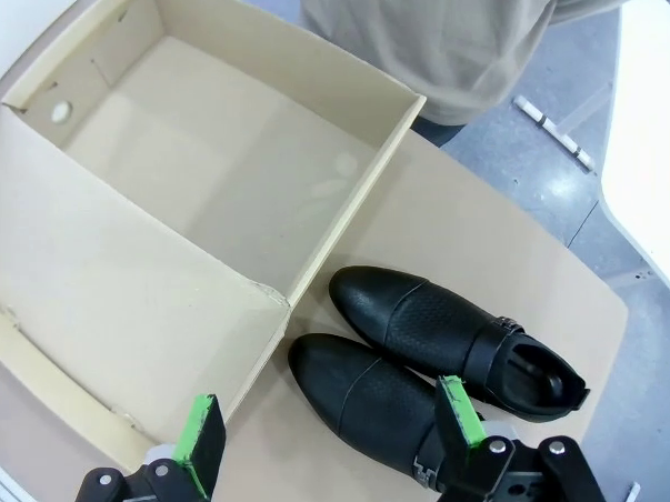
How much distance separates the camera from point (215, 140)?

411 millimeters.

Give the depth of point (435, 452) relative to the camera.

292 millimeters.

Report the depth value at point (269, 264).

393 millimeters.

